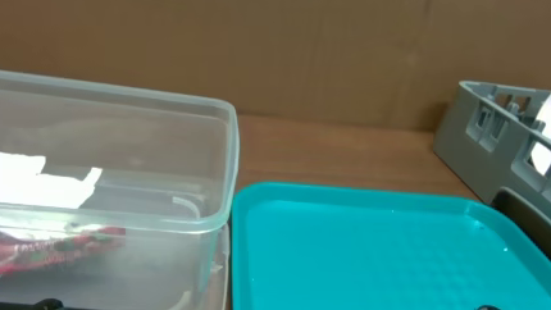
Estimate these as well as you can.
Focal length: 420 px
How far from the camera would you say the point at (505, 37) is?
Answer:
roughly 62 centimetres
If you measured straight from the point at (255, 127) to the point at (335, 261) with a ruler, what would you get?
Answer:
roughly 28 centimetres
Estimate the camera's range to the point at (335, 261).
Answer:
roughly 36 centimetres
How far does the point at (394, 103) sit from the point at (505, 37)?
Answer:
roughly 18 centimetres
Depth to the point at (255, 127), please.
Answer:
roughly 59 centimetres
